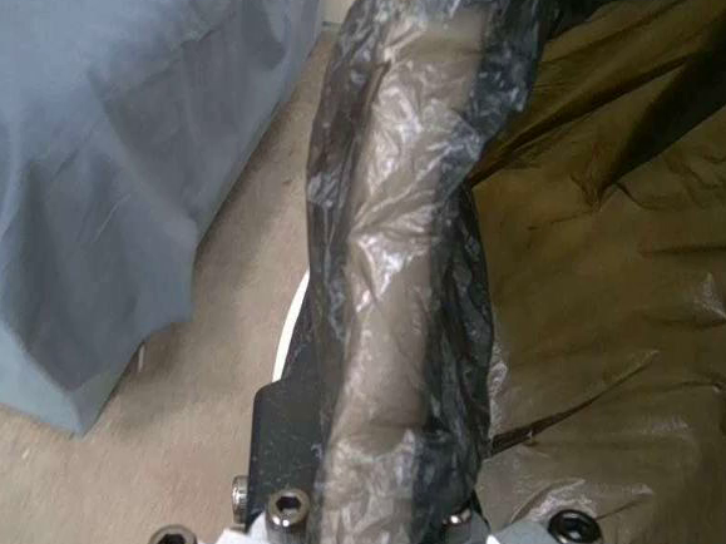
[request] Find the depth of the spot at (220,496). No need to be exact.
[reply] 569 mm
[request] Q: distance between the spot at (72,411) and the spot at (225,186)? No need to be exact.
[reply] 245 mm
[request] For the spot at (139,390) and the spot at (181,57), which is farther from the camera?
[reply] the spot at (139,390)
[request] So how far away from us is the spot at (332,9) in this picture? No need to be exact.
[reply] 1119 mm
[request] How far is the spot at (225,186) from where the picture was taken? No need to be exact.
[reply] 679 mm
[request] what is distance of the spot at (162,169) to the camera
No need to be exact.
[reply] 521 mm
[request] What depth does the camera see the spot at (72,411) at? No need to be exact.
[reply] 565 mm
